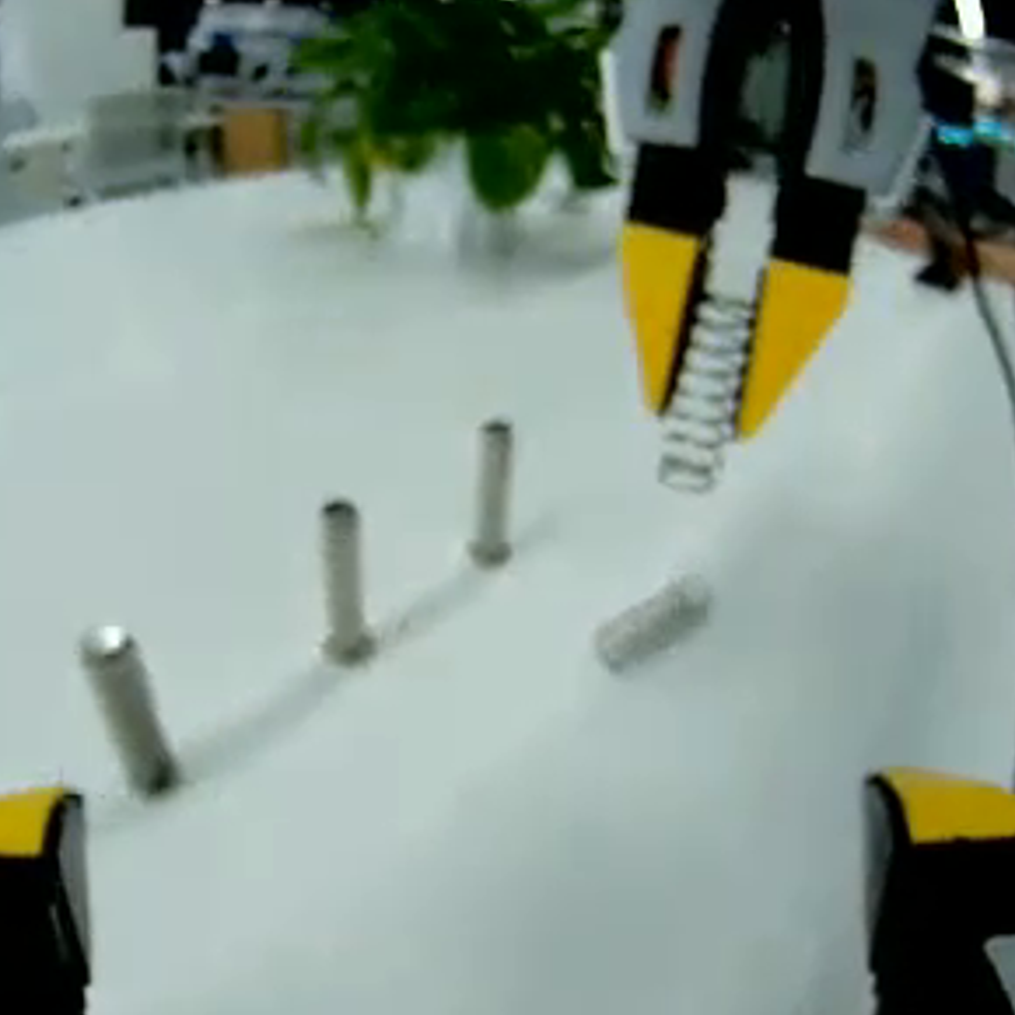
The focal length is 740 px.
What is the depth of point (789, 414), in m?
0.437
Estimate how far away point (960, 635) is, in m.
0.255
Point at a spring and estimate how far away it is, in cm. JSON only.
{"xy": [701, 414], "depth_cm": 18.0}
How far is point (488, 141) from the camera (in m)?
0.608
